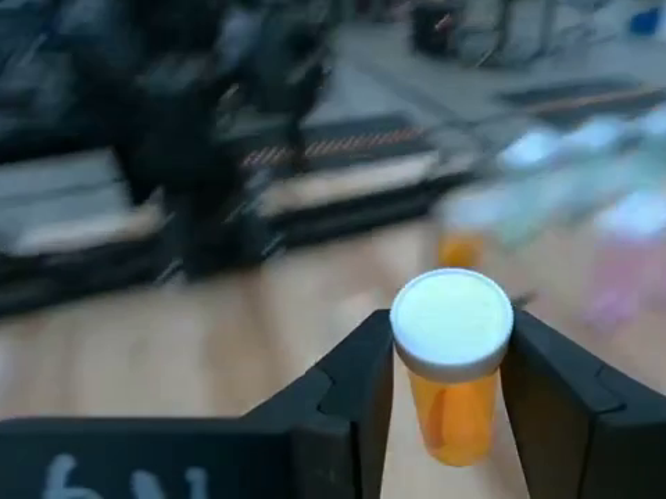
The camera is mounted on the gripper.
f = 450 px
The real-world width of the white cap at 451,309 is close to 2.5 cm.
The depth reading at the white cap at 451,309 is 9.3 cm.
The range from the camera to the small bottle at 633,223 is 20.2 cm.
